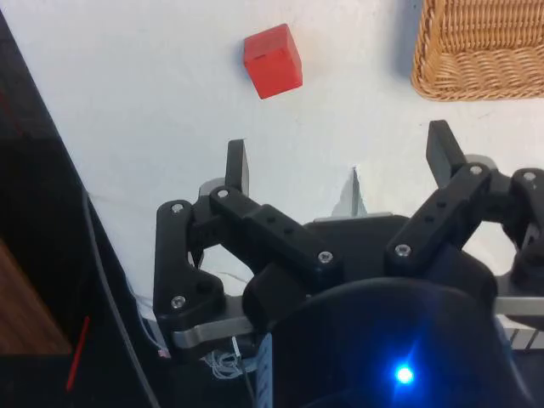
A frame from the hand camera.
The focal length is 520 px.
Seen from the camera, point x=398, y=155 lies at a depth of 68cm.
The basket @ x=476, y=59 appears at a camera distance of 55cm.
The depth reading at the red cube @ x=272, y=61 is 53cm.
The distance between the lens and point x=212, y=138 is 66cm.
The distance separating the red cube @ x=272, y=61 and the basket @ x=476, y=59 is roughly 22cm.
